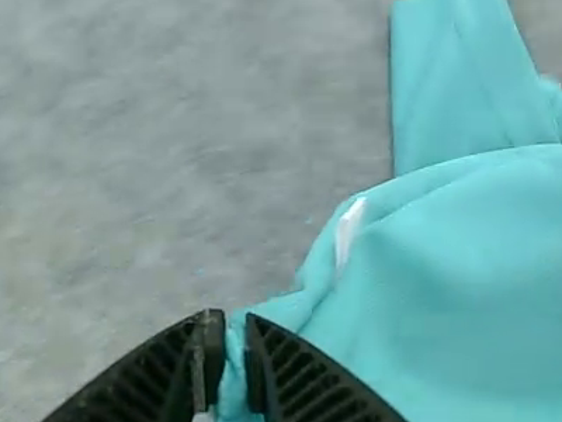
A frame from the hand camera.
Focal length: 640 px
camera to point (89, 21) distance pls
22.3 cm.
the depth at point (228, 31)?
22.5 cm.
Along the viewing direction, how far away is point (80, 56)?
22.4 cm.
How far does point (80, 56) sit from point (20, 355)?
11.3 cm.
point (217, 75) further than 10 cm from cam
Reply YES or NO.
YES.
